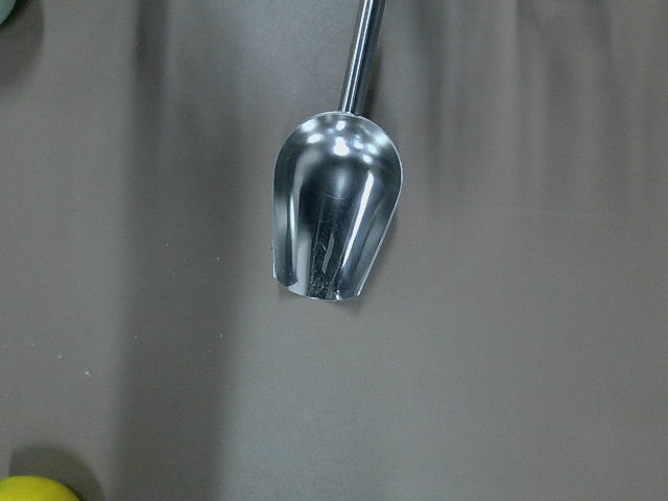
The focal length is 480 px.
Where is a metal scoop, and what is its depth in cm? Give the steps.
Pixel: (334, 213)
Edge pixels: (282, 147), (397, 152)
Size in pixels = sqrt((397 - 282)^2 + (152 - 147)^2) = 115 px
Actual size: about 8.6 cm
Depth = focal length * actual size / size in pixels = 480 * 8.6 / 115 = 35.9 cm
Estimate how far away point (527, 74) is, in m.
0.405
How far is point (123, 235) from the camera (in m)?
0.400
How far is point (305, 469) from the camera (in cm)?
40.2
